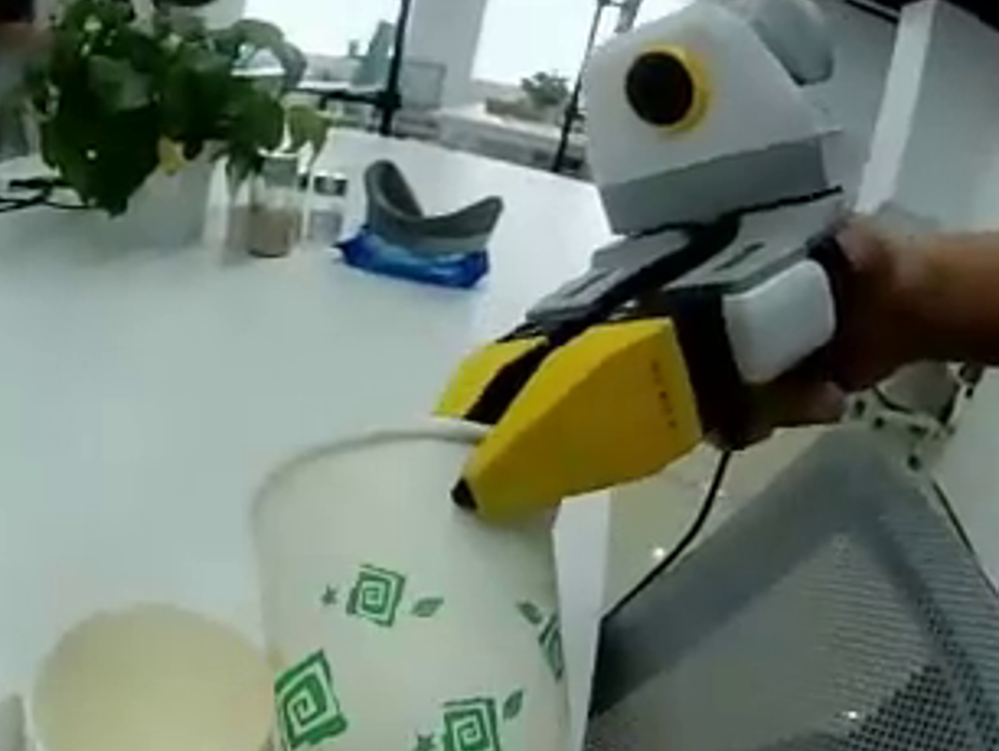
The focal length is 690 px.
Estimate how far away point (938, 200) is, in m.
3.519
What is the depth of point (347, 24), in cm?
482.4
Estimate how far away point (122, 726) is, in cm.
17.9
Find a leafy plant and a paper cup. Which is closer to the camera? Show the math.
Leafy plant: pixel (132, 93), depth ≈ 59.7 cm
Paper cup: pixel (416, 631), depth ≈ 10.5 cm
Depths: 10.5 < 59.7
Closer to the camera: paper cup
